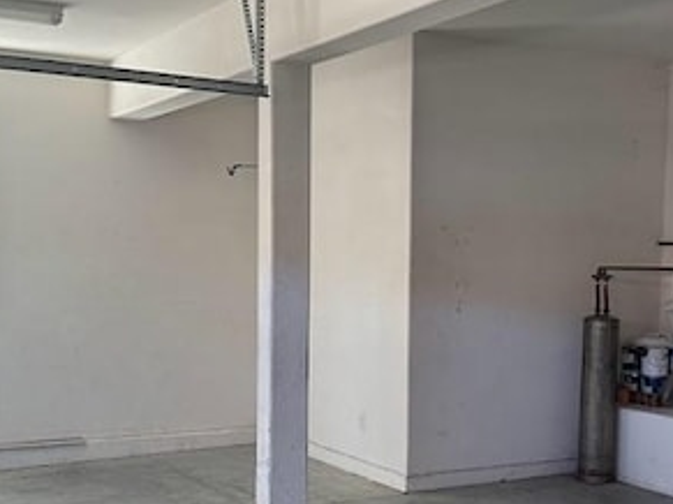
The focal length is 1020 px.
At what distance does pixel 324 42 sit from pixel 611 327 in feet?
9.58

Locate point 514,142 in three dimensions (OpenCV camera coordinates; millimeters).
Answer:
(1127, -686, 6522)

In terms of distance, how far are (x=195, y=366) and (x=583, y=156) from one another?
324 centimetres

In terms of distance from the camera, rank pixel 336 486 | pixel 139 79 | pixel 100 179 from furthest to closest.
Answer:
pixel 100 179, pixel 336 486, pixel 139 79

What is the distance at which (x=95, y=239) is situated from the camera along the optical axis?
24.3 feet

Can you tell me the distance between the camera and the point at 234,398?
7.85 meters

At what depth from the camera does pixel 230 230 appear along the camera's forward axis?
26.0 ft

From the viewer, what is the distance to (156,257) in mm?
7630

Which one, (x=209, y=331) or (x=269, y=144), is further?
(x=209, y=331)

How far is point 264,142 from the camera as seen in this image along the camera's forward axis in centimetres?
507

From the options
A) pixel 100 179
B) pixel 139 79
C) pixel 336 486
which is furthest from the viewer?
pixel 100 179

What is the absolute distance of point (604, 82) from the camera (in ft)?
22.5

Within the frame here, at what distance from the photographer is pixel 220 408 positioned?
7792mm

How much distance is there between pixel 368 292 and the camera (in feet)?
21.4

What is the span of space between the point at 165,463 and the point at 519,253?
2.86 metres

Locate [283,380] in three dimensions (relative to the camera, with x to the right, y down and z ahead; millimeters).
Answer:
(-261, 632, 4961)

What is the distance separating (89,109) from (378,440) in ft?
10.4

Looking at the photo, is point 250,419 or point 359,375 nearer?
point 359,375

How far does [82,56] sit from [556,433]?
4156 millimetres

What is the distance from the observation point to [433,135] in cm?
622

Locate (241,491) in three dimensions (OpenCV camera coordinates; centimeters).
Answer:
(-59, 148, 620)

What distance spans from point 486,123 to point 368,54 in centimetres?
87

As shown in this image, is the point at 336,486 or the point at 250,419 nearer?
the point at 336,486
